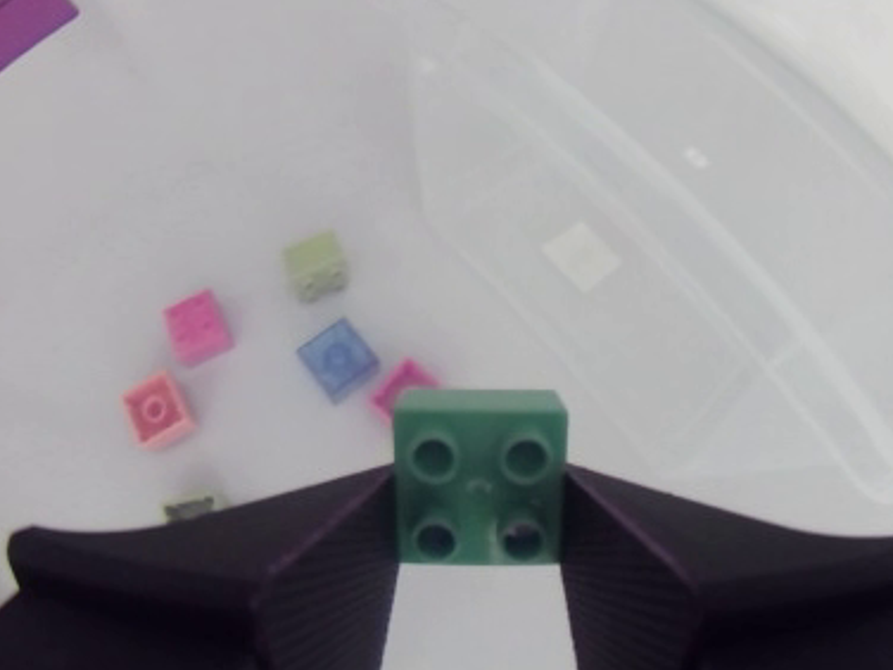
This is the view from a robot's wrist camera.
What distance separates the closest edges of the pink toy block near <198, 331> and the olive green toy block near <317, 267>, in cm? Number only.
4
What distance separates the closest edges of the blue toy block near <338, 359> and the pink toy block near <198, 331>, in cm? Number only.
4
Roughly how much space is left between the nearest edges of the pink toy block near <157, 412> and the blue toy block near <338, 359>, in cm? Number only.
7
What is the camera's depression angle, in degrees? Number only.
67
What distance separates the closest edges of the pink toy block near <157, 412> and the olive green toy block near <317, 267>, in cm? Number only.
8
